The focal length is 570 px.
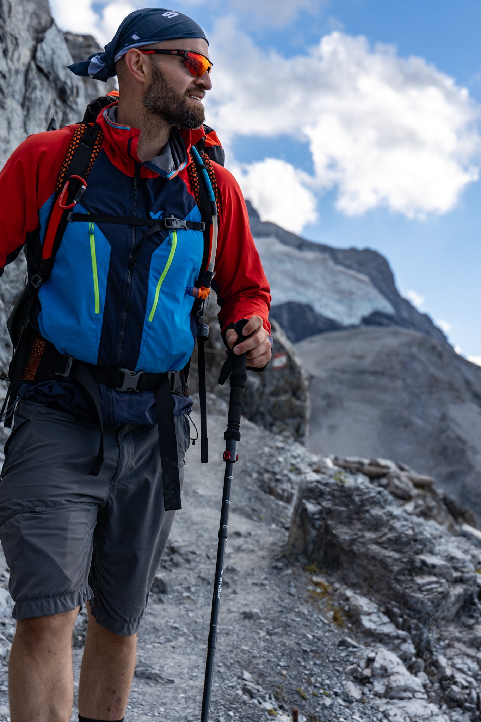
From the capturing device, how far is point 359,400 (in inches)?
2056

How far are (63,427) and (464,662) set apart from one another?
174 inches

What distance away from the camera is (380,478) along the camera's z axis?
1373 cm

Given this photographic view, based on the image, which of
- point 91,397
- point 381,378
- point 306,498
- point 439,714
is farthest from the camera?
point 381,378

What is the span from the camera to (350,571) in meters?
5.73

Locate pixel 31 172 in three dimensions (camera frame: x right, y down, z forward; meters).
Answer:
(-0.81, -0.73, 2.22)

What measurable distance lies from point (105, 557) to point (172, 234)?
1345 mm

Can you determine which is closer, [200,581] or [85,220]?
[85,220]

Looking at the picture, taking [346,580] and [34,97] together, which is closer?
[346,580]

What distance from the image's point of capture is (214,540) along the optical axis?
694 cm

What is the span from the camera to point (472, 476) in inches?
1647

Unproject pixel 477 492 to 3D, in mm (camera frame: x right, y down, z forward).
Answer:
(16742, 9281, 40438)

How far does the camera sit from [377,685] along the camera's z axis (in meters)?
4.36

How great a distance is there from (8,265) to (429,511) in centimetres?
964

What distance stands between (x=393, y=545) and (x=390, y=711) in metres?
1.74

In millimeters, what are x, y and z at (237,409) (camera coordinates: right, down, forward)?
(-14, 234, 2742)

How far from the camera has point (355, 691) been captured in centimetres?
425

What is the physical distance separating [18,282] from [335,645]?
5092mm

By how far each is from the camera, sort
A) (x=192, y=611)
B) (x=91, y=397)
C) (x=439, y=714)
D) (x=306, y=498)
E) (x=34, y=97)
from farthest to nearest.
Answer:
(x=34, y=97) > (x=306, y=498) > (x=192, y=611) > (x=439, y=714) > (x=91, y=397)

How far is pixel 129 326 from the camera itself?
226 centimetres

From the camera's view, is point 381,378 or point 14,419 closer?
point 14,419

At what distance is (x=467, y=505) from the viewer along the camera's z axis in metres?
39.3

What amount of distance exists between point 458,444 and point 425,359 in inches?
461
